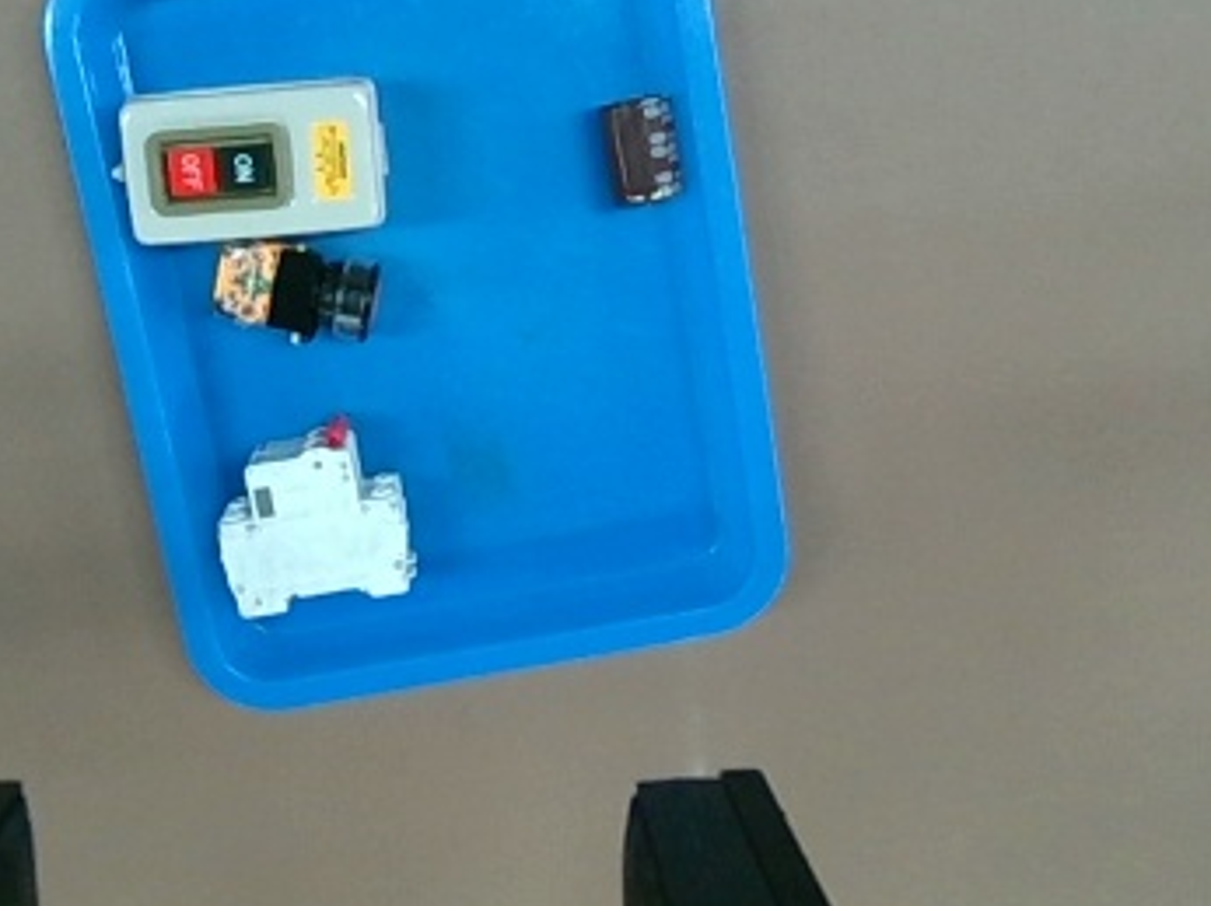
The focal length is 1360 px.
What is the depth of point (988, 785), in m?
0.63
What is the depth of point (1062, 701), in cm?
62.6
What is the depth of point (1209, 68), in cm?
56.7
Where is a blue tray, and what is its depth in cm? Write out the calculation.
Location: (558, 372)
Opposite edges: (117, 343), (739, 223)
Size in pixels = √((739 - 117)² + (343 - 223)²) = 633 px
Physical size ≈ 26.0 cm
Distance = focal length · physical size / size in pixels = 1360 · 26.0 / 633 = 55.9 cm
